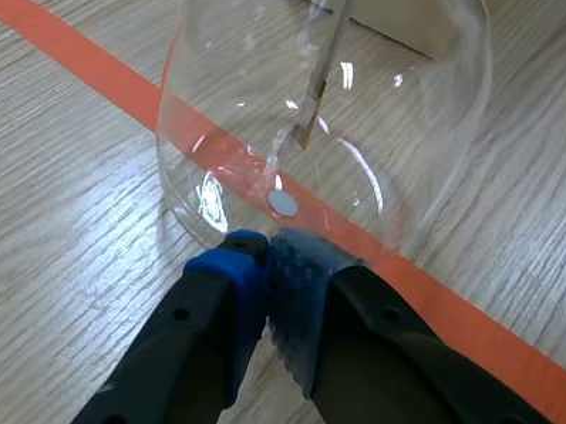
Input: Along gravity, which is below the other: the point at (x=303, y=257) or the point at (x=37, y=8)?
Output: It's the point at (x=37, y=8).
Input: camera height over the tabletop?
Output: The camera is at 162mm.
